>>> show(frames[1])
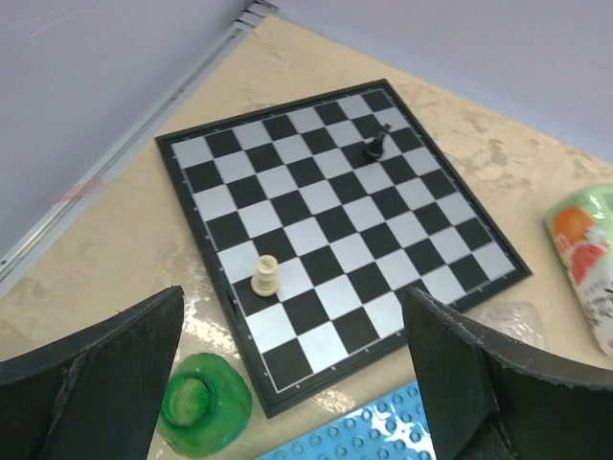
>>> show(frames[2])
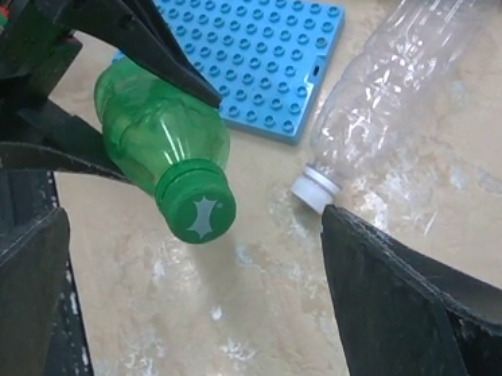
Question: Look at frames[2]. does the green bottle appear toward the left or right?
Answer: left

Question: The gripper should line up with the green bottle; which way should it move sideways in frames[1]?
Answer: left

